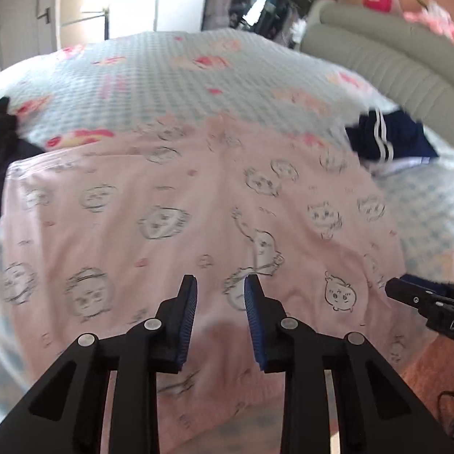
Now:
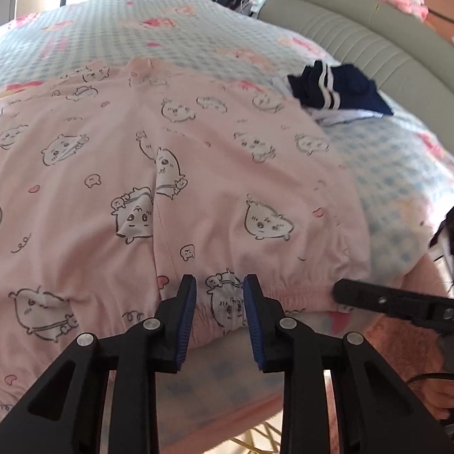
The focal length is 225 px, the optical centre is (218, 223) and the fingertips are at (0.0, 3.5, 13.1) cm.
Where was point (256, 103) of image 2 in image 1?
[323, 164]
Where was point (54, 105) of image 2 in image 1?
[138, 167]
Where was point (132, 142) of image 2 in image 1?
[230, 220]
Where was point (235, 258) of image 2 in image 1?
[319, 328]
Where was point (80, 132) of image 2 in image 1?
[176, 205]
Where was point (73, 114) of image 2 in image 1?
[163, 182]
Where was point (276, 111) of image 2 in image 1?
[340, 170]
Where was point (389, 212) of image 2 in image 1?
[433, 267]
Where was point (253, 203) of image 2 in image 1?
[329, 279]
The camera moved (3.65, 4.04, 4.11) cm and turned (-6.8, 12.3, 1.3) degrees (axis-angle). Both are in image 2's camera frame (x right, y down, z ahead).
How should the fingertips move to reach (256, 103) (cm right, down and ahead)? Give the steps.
Match in image 1: (323, 164)
Lens distortion: too large to triangulate
Estimated depth ≈ 28.5 cm
Right of the camera ≈ 5.4 cm
Down from the camera ≈ -17.2 cm
From the fingertips = (right, down, depth) - fingertips = (5.4, -17.2, 28.5) - (0.0, 3.5, 13.1) = (5.4, -20.7, 15.4) cm
Would the fingertips close on that exact spot? no
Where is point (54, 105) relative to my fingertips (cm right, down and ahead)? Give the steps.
Match in image 1: (138, 167)
Lens distortion: too large to triangulate
Estimated depth ≈ 18.0 cm
Right of the camera ≈ -19.0 cm
Down from the camera ≈ -13.8 cm
From the fingertips = (right, down, depth) - fingertips = (-19.0, -13.8, 18.0) - (0.0, 3.5, 13.1) = (-19.0, -17.3, 4.9) cm
Would the fingertips close on that exact spot? no
